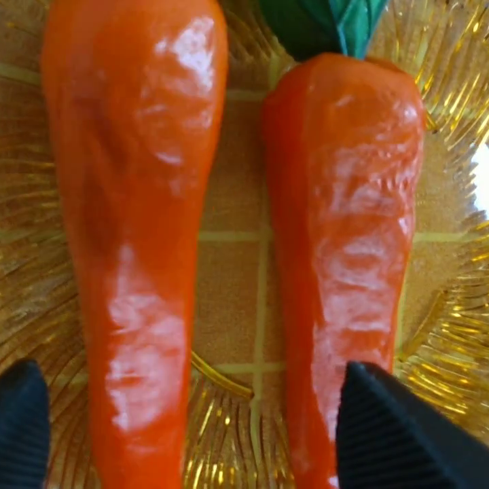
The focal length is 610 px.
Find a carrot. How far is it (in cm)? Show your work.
Position in the image: (344, 109)
Opposite edges: (274, 244), (411, 243)
Apparent size = √((411 − 274)² + (244 − 243)²) = 137 px
Physical size ≈ 3.5 cm
Distance from the camera = focal length × physical size ÷ apparent size = 610 × 3.5 ÷ 137 = 15.6 cm
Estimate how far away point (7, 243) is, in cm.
15.7
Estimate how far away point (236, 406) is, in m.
0.19
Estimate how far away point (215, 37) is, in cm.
12.6
